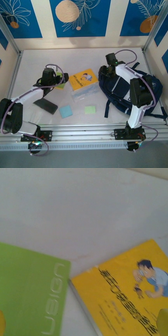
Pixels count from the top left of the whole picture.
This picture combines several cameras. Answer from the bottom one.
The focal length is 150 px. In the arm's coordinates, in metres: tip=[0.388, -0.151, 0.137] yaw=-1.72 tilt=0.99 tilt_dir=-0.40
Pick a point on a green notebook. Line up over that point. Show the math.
Green notebook: at (4, 296)
Spot straight below the gripper: (47, 330)
Error right in the picture ≈ -0.058 m
Error up in the picture ≈ 0.038 m
Picture right, in the arm's axes = (cos(yaw), sin(yaw)) = (cos(-1.72), sin(-1.72)) = (-0.149, -0.989)
Picture up, in the arm's axes = (-sin(yaw), cos(yaw)) = (0.989, -0.149)
Move = error right · picture right + error up · picture up = -0.058 · (-0.149, -0.989) + 0.038 · (0.989, -0.149) = (0.046, 0.052) m
New position = tip + move = (0.388, -0.151) + (0.046, 0.052) = (0.434, -0.099) m
Length of the move = √(0.046² + 0.052²) = 0.069 m
Lined up before the move (within 0.02 m)? 0.069 ≥ 0.02, so no
